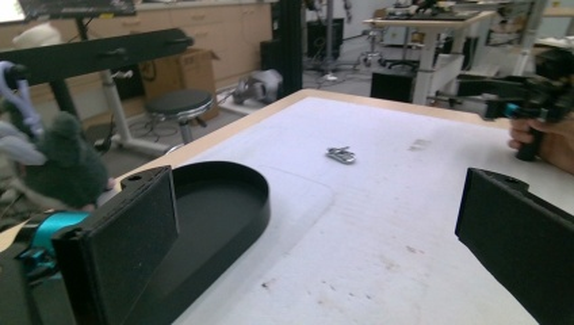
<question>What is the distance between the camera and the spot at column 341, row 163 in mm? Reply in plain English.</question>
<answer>Approximately 440 mm.</answer>
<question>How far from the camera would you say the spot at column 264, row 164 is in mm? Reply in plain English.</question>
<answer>The depth is 442 mm.</answer>
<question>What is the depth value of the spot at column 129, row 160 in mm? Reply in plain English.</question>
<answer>Roughly 1818 mm from the viewpoint.</answer>
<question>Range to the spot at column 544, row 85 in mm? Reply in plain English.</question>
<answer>Its depth is about 375 mm.</answer>
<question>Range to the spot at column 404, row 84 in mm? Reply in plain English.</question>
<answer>Maybe 2050 mm.</answer>
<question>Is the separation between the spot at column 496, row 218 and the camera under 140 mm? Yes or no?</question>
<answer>Yes</answer>
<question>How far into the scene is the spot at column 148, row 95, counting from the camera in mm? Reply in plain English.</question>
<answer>Somewhere near 2368 mm.</answer>
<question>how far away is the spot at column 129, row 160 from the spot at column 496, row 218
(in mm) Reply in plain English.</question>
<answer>Close to 2026 mm.</answer>
